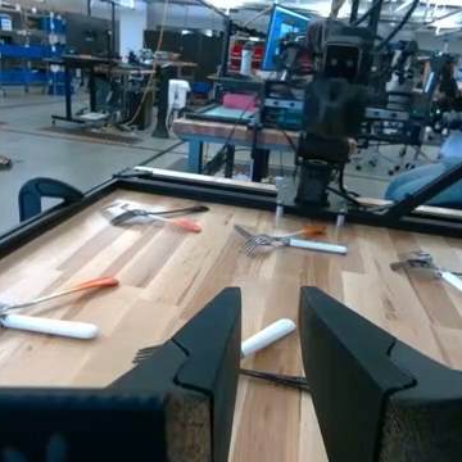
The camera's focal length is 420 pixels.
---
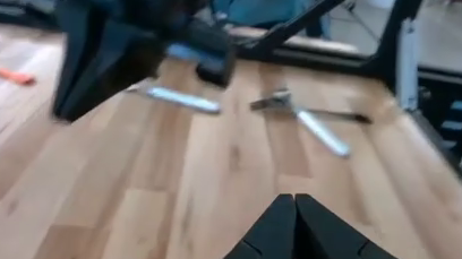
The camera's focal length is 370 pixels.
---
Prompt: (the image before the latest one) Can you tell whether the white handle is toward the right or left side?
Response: left

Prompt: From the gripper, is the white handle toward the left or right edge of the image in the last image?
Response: right

